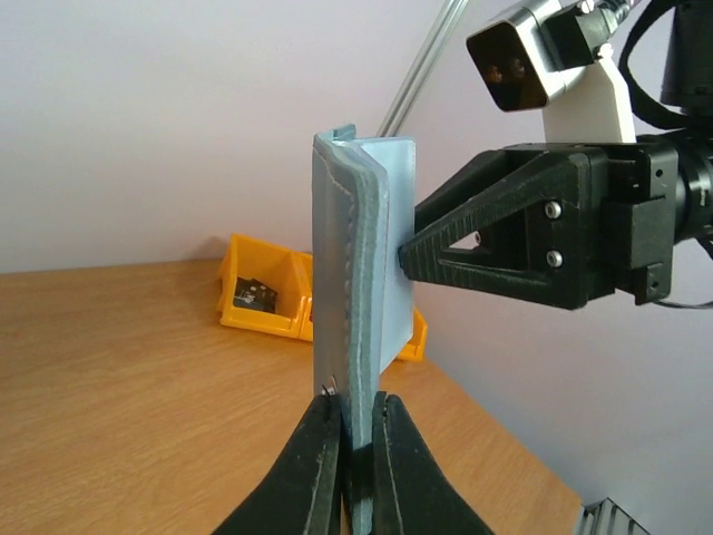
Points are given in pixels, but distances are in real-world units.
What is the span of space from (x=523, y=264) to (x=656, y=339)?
24.40 inches

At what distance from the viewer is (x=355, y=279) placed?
0.077 metres

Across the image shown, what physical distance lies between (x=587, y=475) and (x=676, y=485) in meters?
0.124

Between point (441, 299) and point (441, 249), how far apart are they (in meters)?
0.717

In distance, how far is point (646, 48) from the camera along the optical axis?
636 millimetres

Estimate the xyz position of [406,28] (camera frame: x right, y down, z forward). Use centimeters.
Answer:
(9.6, -42.6, 78.4)

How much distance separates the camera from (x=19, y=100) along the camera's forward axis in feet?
1.479

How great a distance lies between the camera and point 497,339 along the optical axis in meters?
0.821

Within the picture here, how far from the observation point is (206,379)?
0.556 metres

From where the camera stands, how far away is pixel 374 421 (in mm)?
84

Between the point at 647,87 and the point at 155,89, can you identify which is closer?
the point at 155,89

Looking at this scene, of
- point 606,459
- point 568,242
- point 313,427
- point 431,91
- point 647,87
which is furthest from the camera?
point 431,91

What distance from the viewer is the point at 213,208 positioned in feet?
2.393

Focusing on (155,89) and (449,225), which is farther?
(155,89)

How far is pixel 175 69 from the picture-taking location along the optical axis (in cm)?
54.3

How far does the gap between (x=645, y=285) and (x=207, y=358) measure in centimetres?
53.4

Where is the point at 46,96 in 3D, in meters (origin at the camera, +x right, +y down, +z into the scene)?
(-0.331, -0.181, 0.465)

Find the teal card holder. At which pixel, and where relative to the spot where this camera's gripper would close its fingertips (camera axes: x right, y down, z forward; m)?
(351,279), offset (-0.001, -0.031, -0.017)
